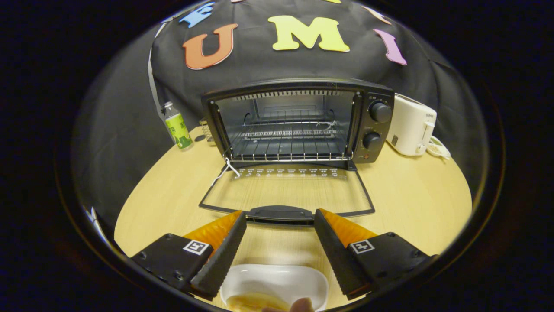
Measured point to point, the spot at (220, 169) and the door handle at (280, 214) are twenty-one centimetres apart.
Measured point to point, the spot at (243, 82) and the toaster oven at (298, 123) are thirty-three centimetres apart.
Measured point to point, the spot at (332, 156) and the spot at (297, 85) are fifteen centimetres apart.
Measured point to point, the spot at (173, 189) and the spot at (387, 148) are fifty-eight centimetres apart.
